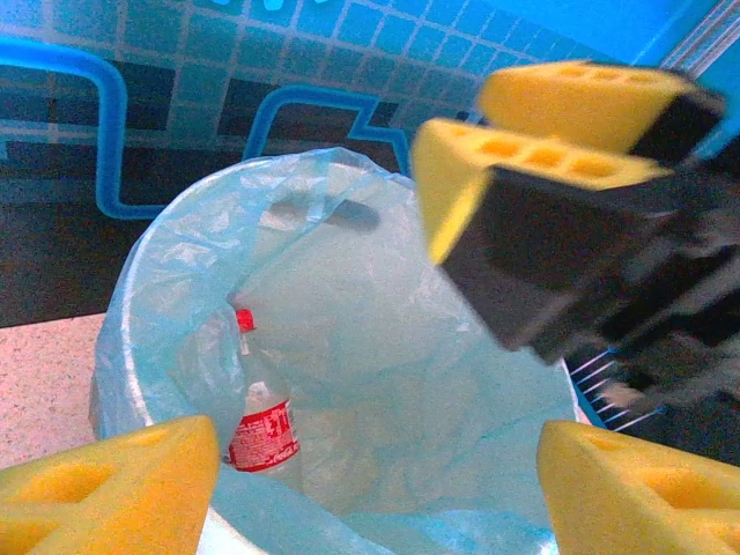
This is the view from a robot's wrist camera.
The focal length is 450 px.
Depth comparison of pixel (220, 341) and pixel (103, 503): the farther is pixel (220, 341).
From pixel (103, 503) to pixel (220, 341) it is 25.8 cm.
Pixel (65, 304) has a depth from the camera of 44.7 cm.
